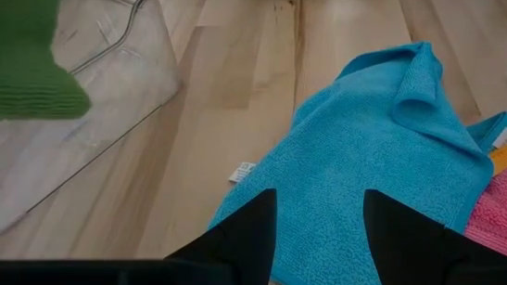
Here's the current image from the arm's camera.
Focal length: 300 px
How far apart sideways are the gripper tips and the small white tag near x=244, y=169, and in what direction? -> Left by 57 mm.
How far apart sideways are the gripper tips and the blue towel near x=380, y=137, and in what direction? -> Right by 58 mm.
Along the viewing direction, how far away is the small white tag near x=244, y=169? -> About 257 mm.
How far ahead, along the approach direction, is the blue towel near x=380, y=137 from the gripper fingers? -> About 144 mm.
